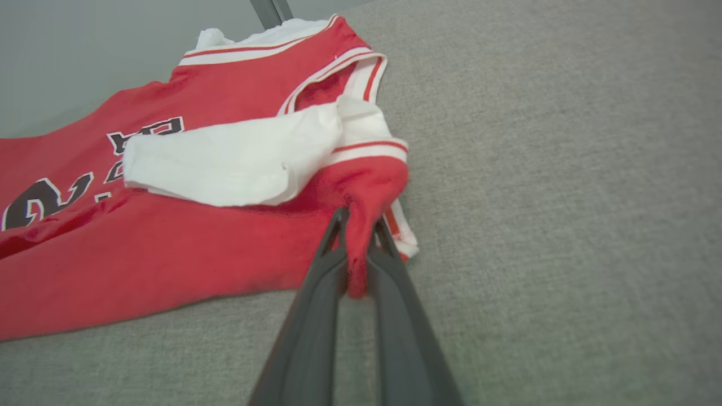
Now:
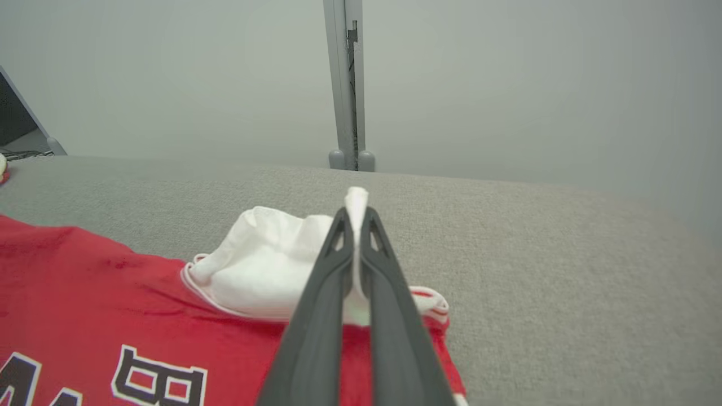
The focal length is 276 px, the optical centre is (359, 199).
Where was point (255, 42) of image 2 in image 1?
out of view
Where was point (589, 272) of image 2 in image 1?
[530, 13]
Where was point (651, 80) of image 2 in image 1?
out of view
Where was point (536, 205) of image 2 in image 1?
out of view
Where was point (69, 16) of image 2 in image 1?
out of view
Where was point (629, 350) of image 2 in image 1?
[579, 60]
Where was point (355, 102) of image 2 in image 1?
out of view
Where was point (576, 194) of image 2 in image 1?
out of view
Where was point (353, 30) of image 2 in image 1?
out of view
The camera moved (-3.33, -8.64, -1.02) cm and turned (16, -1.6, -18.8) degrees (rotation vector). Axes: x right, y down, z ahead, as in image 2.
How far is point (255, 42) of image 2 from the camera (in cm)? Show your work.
Match in image 1: out of view, so can't triangulate
Estimated depth ≈ 53.5 cm
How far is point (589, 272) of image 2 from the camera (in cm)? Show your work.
Match in image 1: (530, 13)
Lens distortion: too large to triangulate
Estimated depth ≈ 21.3 cm
